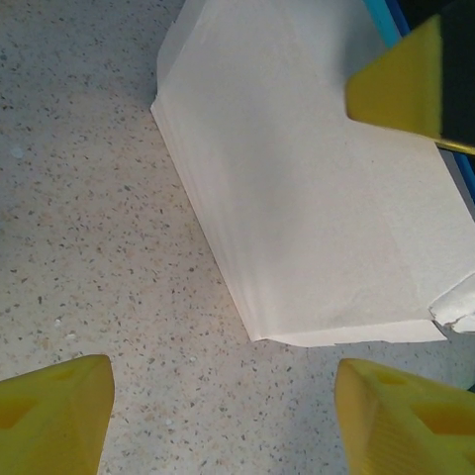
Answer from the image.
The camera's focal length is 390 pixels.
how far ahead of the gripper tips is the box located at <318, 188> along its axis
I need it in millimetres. 107
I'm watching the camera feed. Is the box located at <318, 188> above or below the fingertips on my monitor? above
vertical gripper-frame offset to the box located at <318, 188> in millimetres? 10 up
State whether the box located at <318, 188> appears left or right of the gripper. right
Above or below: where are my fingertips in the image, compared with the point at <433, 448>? above
